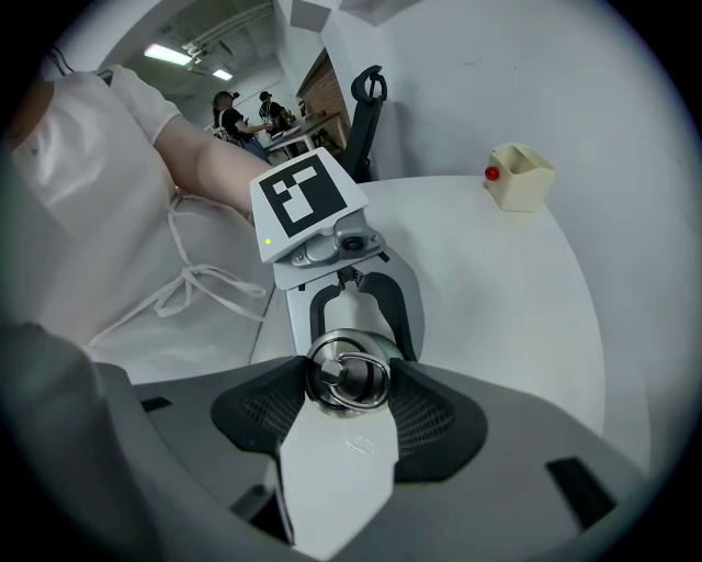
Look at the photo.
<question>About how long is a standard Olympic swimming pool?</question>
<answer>A standard Olympic swimming pool is 50 metres long.</answer>
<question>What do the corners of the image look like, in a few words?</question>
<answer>Black, from the fisheye lens</answer>
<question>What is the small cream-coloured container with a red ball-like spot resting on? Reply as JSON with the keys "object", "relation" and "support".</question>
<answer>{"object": "cream-coloured container", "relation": "on", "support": "white table"}</answer>
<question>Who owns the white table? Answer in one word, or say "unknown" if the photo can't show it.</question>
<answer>Unknown</answer>
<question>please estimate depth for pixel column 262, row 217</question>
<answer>11.4 cm</answer>
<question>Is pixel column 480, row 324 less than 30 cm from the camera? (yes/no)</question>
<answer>yes</answer>
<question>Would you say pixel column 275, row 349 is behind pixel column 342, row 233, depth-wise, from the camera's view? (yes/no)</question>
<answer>yes</answer>
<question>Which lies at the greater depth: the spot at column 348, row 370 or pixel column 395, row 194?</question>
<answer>pixel column 395, row 194</answer>
